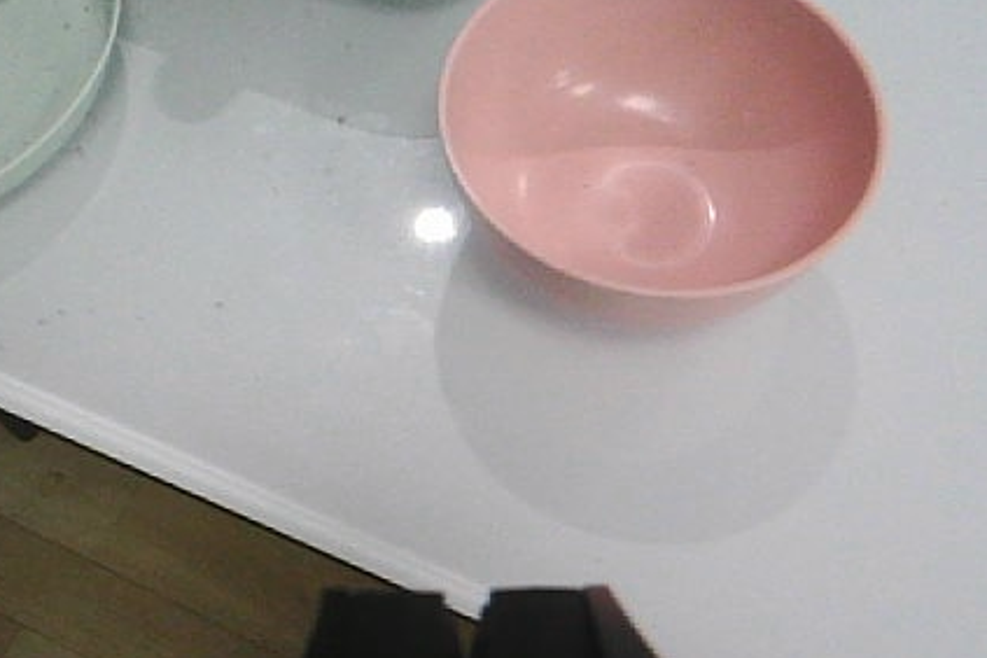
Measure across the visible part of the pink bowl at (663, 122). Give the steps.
Physical size ≈ 13.3 cm
Edge pixels: (442, 123), (878, 123)
Size in pixels = 878 − 442 = 436 px
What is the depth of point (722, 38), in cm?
40.3
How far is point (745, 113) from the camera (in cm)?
40.5
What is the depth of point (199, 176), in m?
0.41
